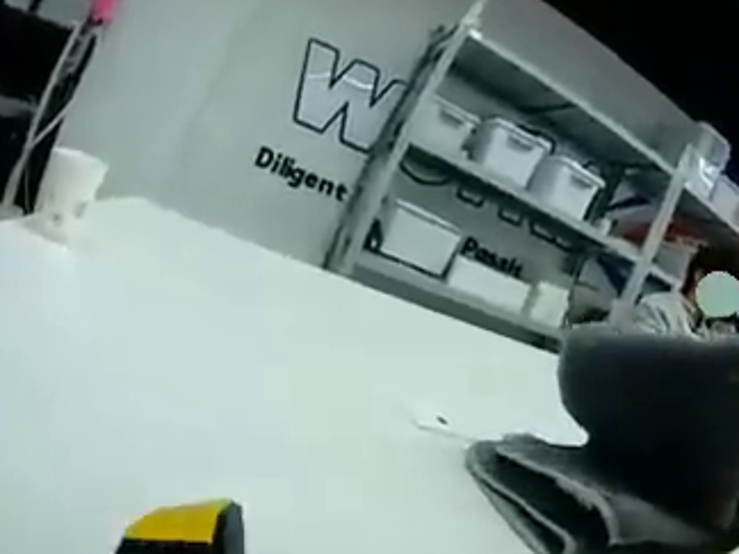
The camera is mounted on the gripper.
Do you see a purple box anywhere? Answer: no
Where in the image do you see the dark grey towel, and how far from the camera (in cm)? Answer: (x=635, y=447), 30 cm
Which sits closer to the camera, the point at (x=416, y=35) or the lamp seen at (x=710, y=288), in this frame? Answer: lamp not found
